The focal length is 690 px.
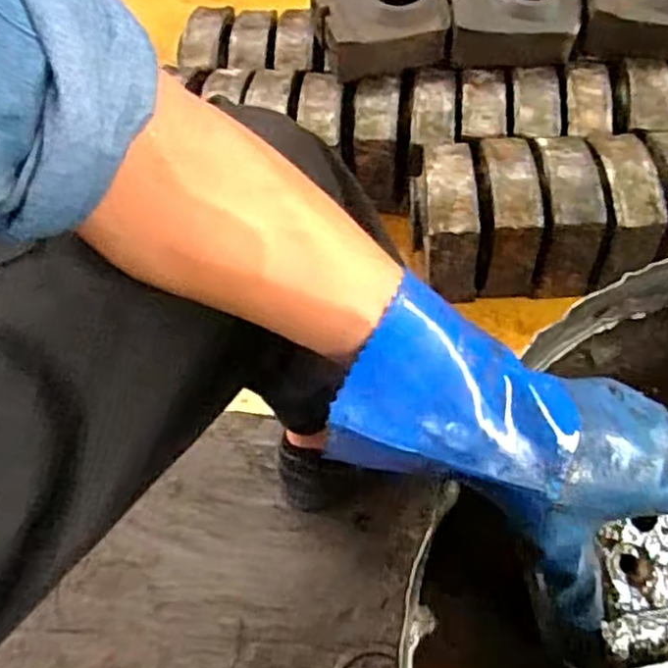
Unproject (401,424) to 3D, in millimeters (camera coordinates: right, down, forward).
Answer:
(34, 43, 344)

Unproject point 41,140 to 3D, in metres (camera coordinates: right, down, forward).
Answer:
(-0.121, -0.081, 0.283)

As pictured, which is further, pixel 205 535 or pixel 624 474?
pixel 205 535

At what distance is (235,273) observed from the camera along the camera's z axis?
33.6 cm

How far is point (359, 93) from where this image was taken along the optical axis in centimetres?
98.0

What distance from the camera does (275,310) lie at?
34.8 centimetres

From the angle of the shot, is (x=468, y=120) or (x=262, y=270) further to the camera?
(x=468, y=120)

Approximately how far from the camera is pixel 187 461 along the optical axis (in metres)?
0.885

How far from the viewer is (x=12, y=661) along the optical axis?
2.570 feet

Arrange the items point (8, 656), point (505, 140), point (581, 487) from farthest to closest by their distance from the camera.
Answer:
point (505, 140), point (8, 656), point (581, 487)

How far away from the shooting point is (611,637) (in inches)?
15.17

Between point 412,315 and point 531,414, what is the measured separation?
0.255 feet

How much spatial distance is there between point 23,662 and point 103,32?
72.4cm

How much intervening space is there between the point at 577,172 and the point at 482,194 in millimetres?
125

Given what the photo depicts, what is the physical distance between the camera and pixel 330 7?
96.3cm

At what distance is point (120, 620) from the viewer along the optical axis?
79.8cm

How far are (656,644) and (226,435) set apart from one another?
60.5cm

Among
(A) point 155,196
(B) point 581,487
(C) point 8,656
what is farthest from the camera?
(C) point 8,656

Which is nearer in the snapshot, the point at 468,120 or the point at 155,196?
the point at 155,196

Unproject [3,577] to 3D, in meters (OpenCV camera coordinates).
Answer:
(-0.191, 0.139, 0.423)

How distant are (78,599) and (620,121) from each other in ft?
2.972

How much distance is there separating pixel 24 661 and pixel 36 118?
27.37 inches

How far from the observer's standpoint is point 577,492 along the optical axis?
35.3 centimetres
